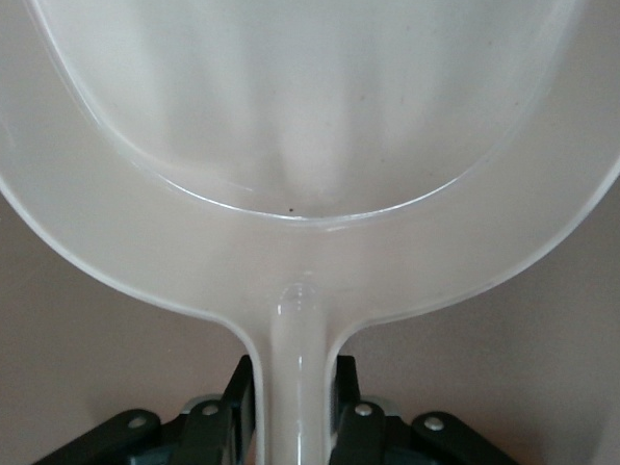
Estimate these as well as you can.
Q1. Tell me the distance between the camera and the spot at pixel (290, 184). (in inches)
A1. 7.0 inches

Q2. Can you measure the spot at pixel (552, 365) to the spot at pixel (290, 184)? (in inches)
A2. 7.3 inches

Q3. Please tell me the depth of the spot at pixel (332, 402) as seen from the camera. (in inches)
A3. 5.4 inches

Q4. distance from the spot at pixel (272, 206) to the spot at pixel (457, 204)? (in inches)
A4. 3.1 inches

